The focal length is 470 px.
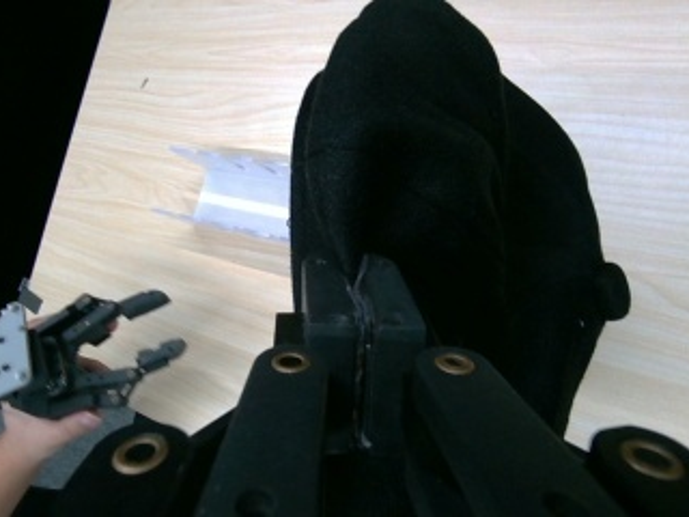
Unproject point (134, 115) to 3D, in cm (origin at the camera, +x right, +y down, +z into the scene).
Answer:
(-26.5, -18.1, 56.9)

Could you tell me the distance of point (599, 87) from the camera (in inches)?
15.26

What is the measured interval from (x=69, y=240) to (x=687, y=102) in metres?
0.654

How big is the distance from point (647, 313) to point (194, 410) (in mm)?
413

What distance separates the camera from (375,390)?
0.276 ft

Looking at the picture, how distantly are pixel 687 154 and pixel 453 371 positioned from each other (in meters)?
0.381

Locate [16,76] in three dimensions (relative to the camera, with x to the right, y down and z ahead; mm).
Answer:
(-788, -438, 1053)

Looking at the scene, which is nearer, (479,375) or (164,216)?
(479,375)

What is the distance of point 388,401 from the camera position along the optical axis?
85mm

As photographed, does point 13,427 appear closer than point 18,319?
No

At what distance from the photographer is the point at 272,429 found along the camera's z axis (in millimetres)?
59

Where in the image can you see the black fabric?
(451, 216)

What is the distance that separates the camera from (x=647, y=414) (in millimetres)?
348

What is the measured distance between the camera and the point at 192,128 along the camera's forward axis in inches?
20.90

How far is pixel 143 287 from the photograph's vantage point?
52.6cm

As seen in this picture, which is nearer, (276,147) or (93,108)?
(276,147)

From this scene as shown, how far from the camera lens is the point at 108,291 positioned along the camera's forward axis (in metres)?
0.545

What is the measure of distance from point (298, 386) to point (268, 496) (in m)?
0.019
